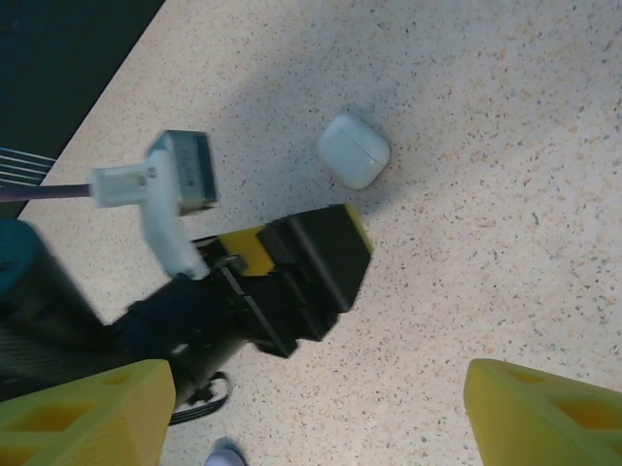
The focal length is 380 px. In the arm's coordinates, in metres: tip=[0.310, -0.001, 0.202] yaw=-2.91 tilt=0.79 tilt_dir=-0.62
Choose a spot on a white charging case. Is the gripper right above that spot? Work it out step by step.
White charging case: pixel (351, 148)
Spot straight below the gripper: (477, 312)
Error right in the picture ≈ -0.078 m
Error up in the picture ≈ 0.121 m
Picture right, in the arm's axes = (cos(yaw), sin(yaw)) = (cos(-2.91), sin(-2.91)) = (-0.973, -0.230)
Picture up, in the arm's axes = (-sin(yaw), cos(yaw)) = (0.230, -0.973)
Move = error right × picture right + error up × picture up = -0.078 × (-0.973, -0.230) + 0.121 × (0.230, -0.973) = (0.104, -0.100) m
Target = tip + move = (0.310, -0.001) + (0.104, -0.100) = (0.414, -0.101) m
Length of the move = √(0.104² + (-0.100)²) = 0.144 m
Lined up (within 0.02 m)? 0.144 ≥ 0.02, so no
